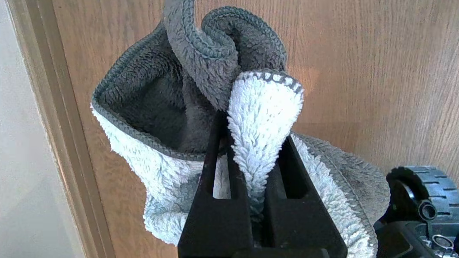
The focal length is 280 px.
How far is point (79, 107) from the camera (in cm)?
51.8
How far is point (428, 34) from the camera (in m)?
0.438
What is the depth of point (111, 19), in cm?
44.5
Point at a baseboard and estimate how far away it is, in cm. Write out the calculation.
Pixel: (50, 110)
Opposite edges: (43, 122), (79, 112)
Span in pixels = √((79 - 43)² + (122 - 112)²) = 37 px
True span ≈ 6.5 cm
Depth = focal length × true span / span in pixels = 280 × 6.5 / 37 = 49.2 cm
